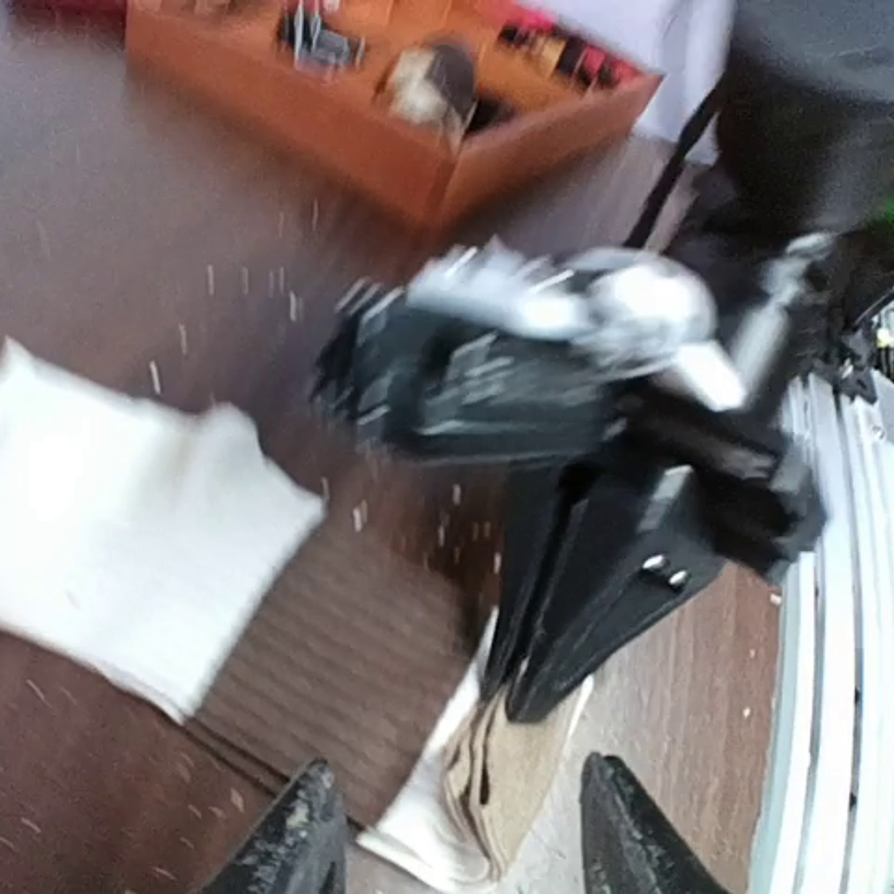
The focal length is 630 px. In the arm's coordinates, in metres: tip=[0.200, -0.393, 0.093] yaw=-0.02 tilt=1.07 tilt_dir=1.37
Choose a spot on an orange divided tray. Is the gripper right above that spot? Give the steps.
Orange divided tray: pixel (226, 60)
Where the gripper would land: (375, 807)
Error right in the image ≈ -0.128 m
Error up in the image ≈ 0.342 m
Image right, in the arm's axes = (cos(yaw), sin(yaw)) = (cos(-0.02), sin(-0.02)) = (1.000, -0.020)
Image up, in the arm's axes = (-sin(yaw), cos(yaw)) = (0.020, 1.000)
Move = error right × image right + error up × image up = -0.128 × (1.000, -0.020) + 0.342 × (0.020, 1.000) = (-0.121, 0.345) m
Target = tip + move = (0.200, -0.393) + (-0.121, 0.345) = (0.079, -0.048) m
Length of the move = √((-0.121)² + 0.345²) = 0.366 m
Lined up (within 0.02 m)? 0.366 ≥ 0.02, so no
